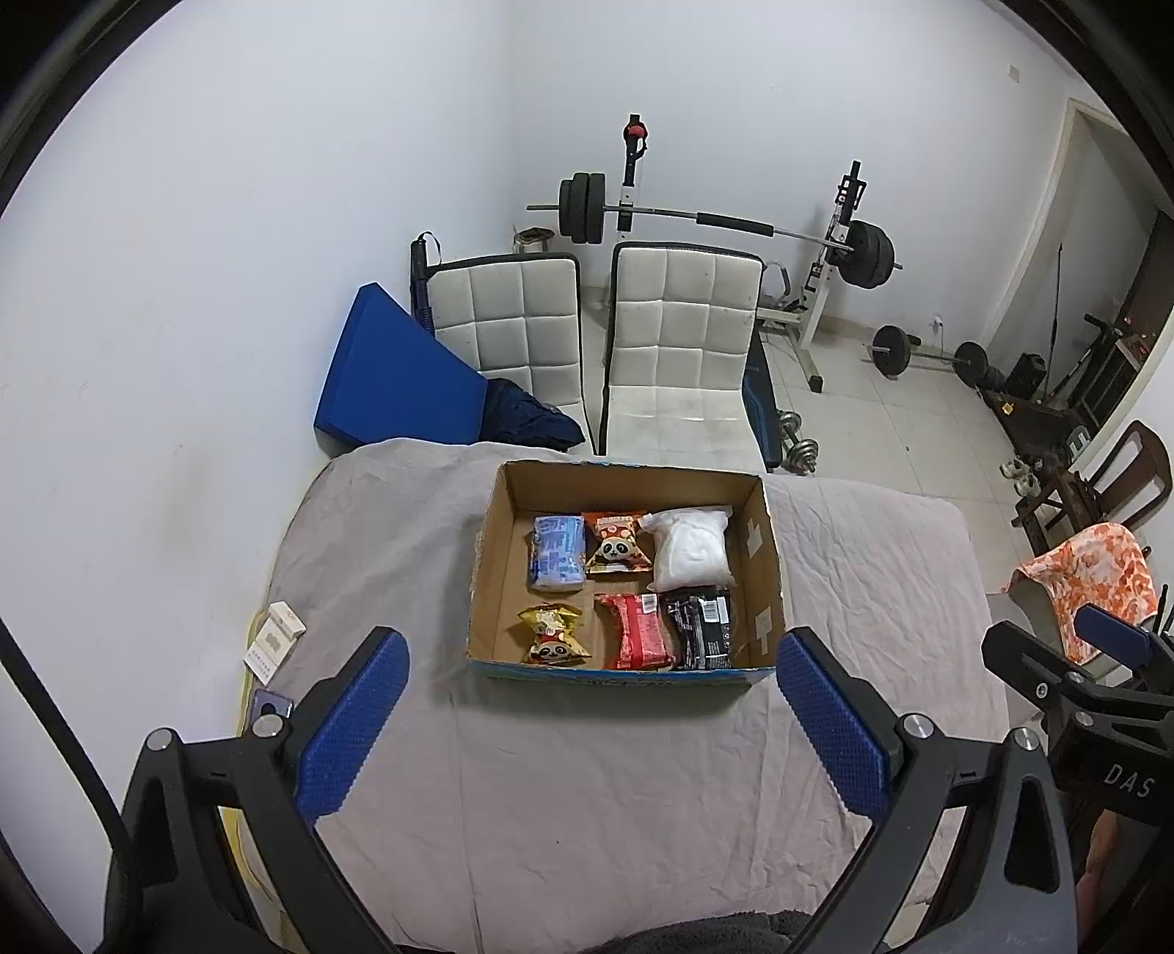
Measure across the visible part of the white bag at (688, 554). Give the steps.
True span ≈ 9.9 cm
Endpoints: (685, 508), (691, 586)
Span in pixels = √((691 − 685)² + (586 − 508)²) = 78 px
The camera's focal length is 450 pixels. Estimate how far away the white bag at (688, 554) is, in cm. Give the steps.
Distance = focal length × true span ÷ span in pixels = 450 × 9.9 ÷ 78 = 57.1 cm
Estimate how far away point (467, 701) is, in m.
0.473
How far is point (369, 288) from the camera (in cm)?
67.5
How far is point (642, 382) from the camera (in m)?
1.230
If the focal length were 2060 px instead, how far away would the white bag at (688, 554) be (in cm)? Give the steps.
Distance = focal length × true span ÷ span in pixels = 2060 × 9.9 ÷ 78 = 261.5 cm
